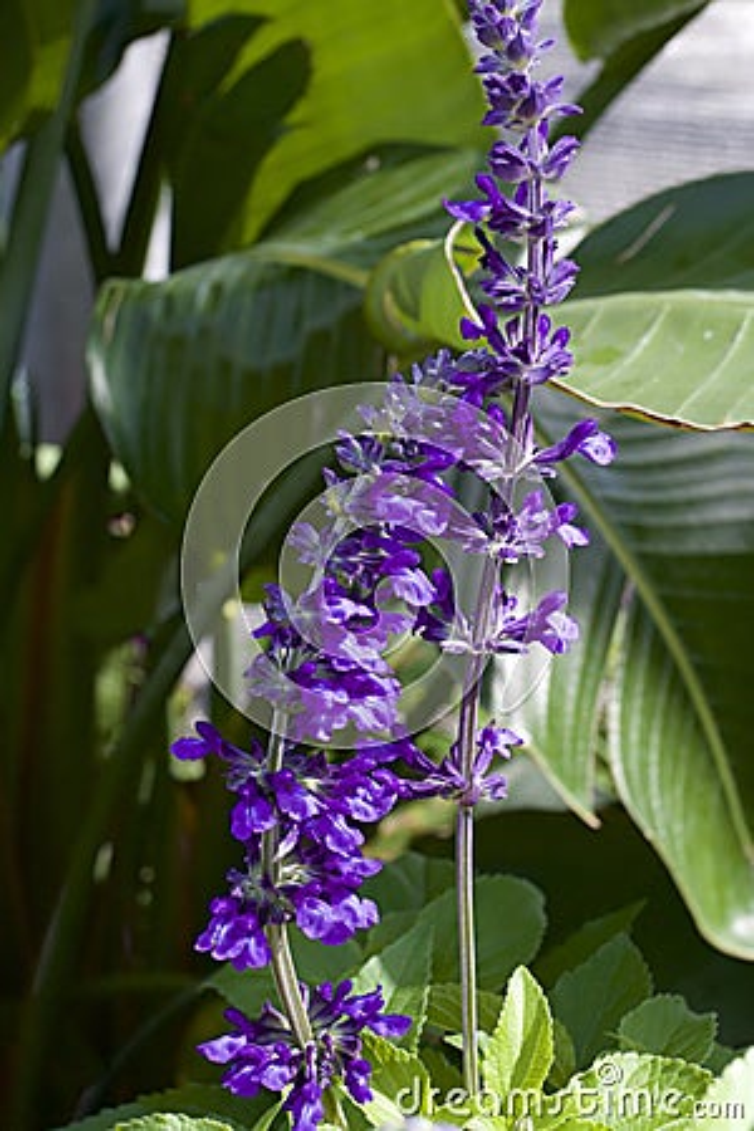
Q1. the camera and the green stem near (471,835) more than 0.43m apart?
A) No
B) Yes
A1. B

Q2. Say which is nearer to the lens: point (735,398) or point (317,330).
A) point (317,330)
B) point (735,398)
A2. B

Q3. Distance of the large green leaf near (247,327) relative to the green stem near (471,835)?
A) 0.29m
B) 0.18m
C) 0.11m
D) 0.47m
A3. D

